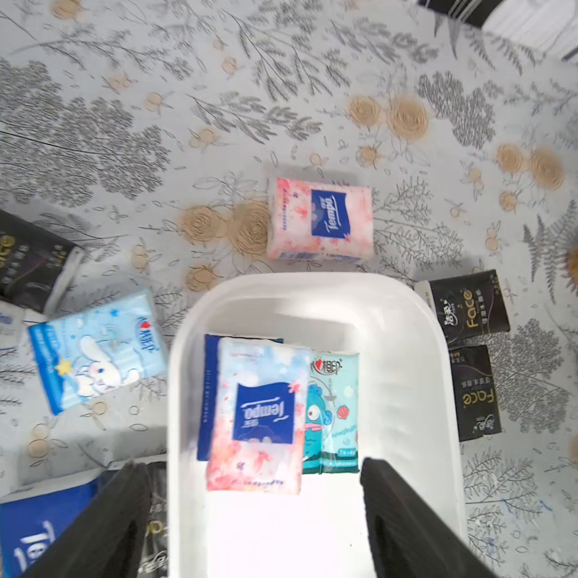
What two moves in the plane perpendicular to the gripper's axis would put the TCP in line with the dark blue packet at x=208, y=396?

2.2 cm left, 4.3 cm down

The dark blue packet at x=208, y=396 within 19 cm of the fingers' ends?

yes

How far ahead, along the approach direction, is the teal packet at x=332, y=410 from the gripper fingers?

9.2 cm

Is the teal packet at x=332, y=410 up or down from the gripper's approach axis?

down

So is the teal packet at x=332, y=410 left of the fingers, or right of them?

right

